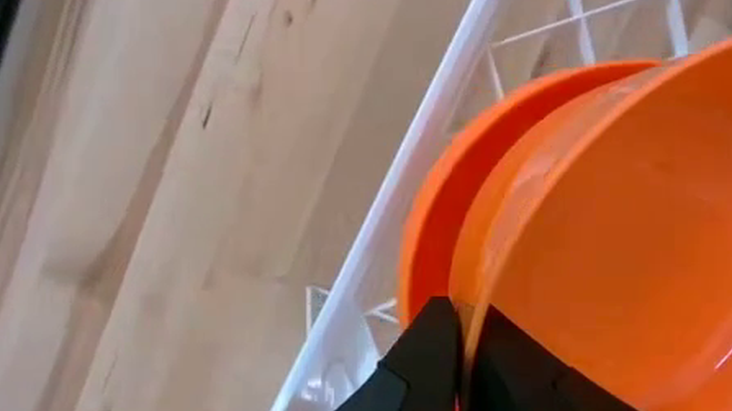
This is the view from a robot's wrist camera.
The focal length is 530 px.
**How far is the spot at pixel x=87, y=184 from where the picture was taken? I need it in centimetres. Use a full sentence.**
The spot at pixel x=87, y=184 has a depth from the camera of 32 centimetres.

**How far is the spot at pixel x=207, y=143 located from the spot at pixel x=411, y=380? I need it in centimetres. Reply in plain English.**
Straight-line distance, the spot at pixel x=207, y=143 to the spot at pixel x=411, y=380: 28 centimetres.

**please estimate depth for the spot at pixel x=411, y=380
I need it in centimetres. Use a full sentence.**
Measured from the camera, the spot at pixel x=411, y=380 is 7 centimetres away.

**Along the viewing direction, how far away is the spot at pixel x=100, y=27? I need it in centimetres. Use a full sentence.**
From the lens, the spot at pixel x=100, y=27 is about 31 centimetres away.

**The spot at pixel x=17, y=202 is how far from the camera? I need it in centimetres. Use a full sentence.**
The range from the camera to the spot at pixel x=17, y=202 is 32 centimetres.

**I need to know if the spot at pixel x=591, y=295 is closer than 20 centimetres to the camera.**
Yes

